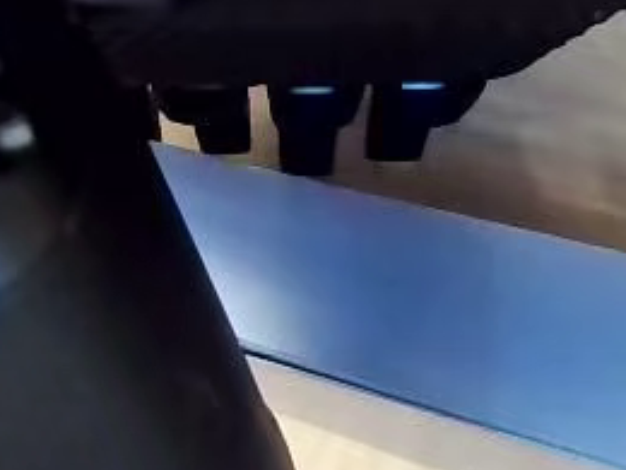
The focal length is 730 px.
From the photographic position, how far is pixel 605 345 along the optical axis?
0.104 meters

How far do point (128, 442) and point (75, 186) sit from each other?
0.069 ft

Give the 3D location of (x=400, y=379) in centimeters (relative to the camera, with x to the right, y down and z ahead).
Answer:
(1.3, 2.2, 10.8)

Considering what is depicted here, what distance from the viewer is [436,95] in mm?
116

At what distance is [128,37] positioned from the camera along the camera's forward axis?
0.213 ft

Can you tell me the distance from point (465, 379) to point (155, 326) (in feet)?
0.197

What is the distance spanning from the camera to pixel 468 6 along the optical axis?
0.202ft

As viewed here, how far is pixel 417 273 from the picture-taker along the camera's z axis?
112 millimetres

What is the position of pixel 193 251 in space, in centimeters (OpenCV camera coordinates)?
(-1.1, 0.2, 6.6)

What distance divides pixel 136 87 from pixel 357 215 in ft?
0.150

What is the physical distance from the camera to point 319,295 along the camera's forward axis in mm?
113

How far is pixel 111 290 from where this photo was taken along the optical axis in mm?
56

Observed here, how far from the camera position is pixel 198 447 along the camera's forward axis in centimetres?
6.3

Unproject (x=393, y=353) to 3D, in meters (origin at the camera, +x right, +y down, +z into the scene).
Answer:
(0.012, 0.018, 0.109)

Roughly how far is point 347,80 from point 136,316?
0.035 metres

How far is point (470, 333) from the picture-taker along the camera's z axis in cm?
10.8
